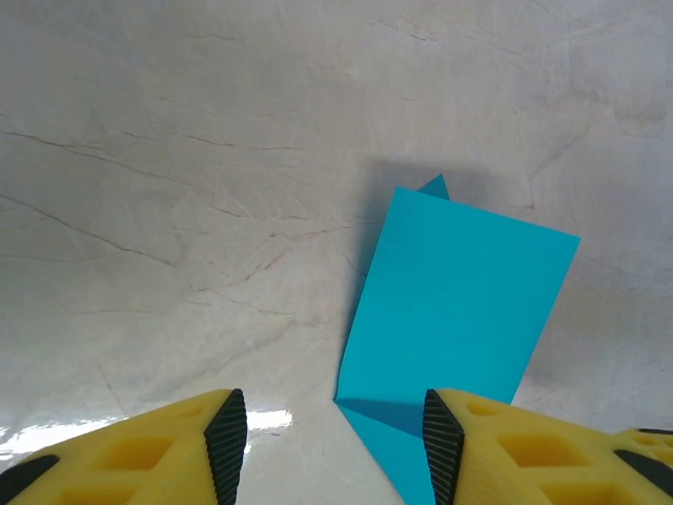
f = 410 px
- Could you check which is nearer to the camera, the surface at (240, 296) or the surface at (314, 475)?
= surface at (240, 296)
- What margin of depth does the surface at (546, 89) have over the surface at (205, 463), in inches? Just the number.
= 6.8
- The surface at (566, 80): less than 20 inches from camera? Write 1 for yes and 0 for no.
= 1
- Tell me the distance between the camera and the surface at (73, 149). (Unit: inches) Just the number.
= 4.6
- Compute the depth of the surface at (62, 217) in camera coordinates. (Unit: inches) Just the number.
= 4.6
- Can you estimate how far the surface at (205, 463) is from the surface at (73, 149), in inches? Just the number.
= 3.8
